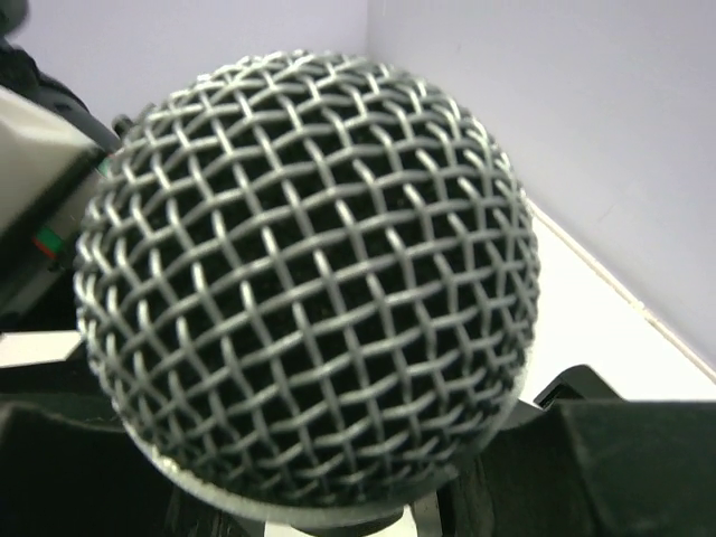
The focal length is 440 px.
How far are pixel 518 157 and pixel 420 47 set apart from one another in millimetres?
241

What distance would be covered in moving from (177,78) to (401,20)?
362 millimetres

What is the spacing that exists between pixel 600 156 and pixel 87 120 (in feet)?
1.78

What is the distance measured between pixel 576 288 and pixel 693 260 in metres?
0.13

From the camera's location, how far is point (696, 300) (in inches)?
20.02

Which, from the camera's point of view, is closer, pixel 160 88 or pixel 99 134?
pixel 99 134

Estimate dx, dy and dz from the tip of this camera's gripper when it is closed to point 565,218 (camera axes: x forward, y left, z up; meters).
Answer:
(0.469, -0.295, 0.093)

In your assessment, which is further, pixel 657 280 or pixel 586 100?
pixel 657 280

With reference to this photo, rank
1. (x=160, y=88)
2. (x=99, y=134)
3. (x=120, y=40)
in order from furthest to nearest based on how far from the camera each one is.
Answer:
(x=160, y=88), (x=120, y=40), (x=99, y=134)

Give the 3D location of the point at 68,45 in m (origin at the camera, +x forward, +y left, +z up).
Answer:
(0.537, 0.362, 0.279)

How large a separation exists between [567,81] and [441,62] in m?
0.23

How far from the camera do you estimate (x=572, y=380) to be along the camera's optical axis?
18.1 cm

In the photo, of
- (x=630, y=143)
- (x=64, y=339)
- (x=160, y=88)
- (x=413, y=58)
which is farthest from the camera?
(x=413, y=58)

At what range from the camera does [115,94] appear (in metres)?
0.61

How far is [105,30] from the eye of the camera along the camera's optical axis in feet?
1.80

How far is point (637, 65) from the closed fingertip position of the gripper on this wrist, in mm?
464

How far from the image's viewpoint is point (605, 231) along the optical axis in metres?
0.57

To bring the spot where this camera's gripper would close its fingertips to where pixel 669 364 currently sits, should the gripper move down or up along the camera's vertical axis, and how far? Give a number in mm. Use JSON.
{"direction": "down", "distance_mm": 93}

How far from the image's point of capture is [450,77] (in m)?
0.67

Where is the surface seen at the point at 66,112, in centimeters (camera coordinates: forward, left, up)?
(14.5, 9.9, 5.3)

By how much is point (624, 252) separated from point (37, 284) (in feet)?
2.02

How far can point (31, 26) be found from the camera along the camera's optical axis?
504 millimetres

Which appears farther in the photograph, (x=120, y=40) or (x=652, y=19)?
(x=120, y=40)

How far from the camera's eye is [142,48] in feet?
1.93

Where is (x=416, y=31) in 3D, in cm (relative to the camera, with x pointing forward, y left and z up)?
(68.4, -8.7, 37.5)

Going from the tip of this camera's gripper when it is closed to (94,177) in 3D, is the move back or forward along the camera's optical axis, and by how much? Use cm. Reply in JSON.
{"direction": "back", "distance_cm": 3.4}

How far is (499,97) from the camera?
2.006 ft
